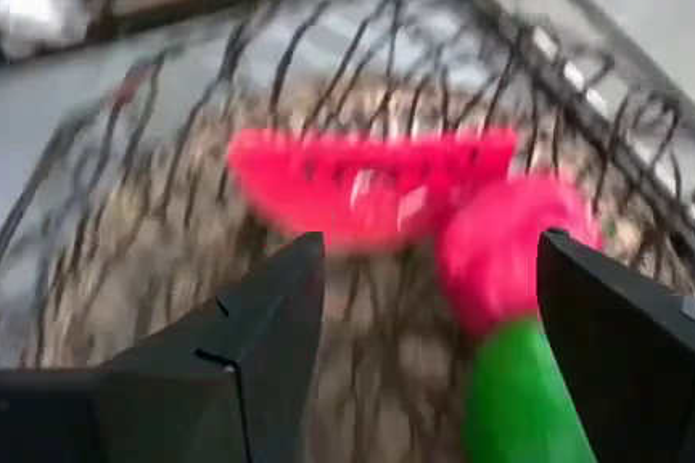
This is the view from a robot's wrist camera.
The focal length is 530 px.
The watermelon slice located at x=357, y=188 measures 5.5 cm across.
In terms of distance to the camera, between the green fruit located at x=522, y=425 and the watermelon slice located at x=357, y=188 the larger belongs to the watermelon slice.
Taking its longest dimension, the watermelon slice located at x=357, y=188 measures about 11.0 cm.
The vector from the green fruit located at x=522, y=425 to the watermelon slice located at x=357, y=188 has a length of 12.1 cm.
